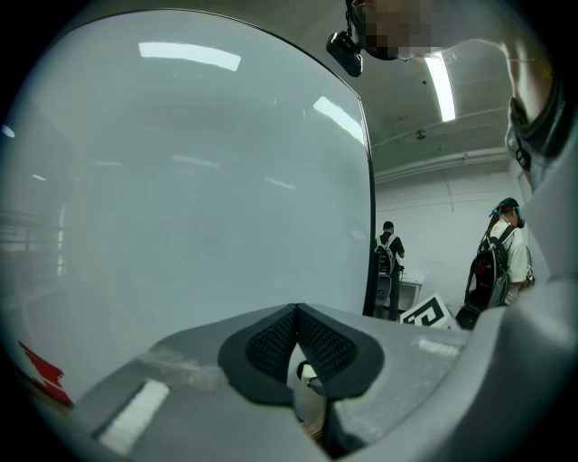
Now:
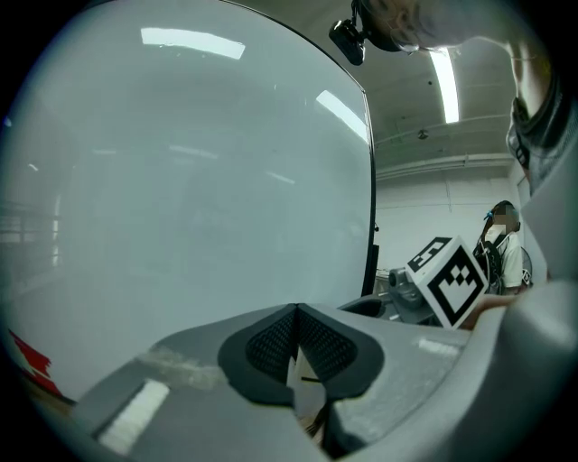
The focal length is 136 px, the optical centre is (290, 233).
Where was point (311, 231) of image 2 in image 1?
[312, 238]
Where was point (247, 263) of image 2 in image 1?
[250, 271]
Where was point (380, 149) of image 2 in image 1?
[379, 152]
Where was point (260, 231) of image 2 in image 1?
[262, 239]
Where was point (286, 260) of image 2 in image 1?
[289, 267]
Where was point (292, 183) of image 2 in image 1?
[292, 191]
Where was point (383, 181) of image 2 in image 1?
[383, 184]
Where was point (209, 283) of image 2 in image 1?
[214, 291]
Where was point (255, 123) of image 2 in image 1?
[255, 132]
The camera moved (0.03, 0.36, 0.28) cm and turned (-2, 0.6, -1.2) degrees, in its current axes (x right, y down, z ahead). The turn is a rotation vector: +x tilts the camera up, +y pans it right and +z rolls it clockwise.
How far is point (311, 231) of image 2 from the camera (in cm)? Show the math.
In image 1: (312, 238)
Lens distortion: small
With the camera's turn undone = (312, 238) rotated by (2, -0.6, 1.2) degrees = (310, 234)
Shift in y = 234 − 231 = 3 px, too small to triangulate
Depth by eye ≈ 19.5 cm
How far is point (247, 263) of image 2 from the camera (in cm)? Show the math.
In image 1: (250, 271)
Lens distortion: small
With the camera's turn undone = (250, 271) rotated by (2, -0.6, 1.2) degrees = (248, 265)
Shift in y = 265 − 263 = 2 px, too small to triangulate
Depth by eye ≈ 14.5 cm
